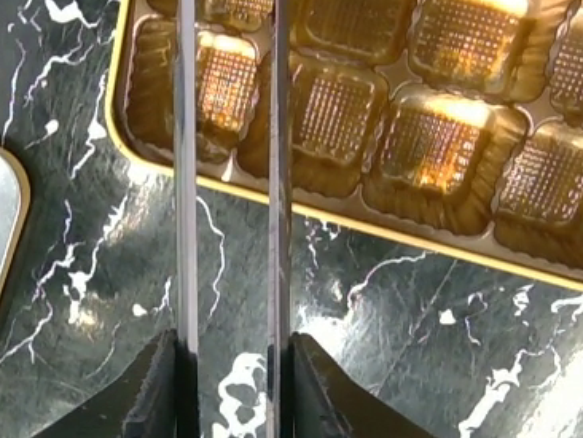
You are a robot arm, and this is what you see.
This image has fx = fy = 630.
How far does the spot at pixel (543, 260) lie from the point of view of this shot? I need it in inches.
Maybe 7.9 in.

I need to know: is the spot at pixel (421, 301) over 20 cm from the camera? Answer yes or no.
yes

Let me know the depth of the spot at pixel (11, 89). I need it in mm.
About 267 mm from the camera.

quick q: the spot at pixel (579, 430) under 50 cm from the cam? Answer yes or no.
yes

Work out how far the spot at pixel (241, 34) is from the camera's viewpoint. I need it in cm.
Approximately 24.1 cm.

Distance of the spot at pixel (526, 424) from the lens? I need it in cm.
It's roughly 26.8 cm from the lens.

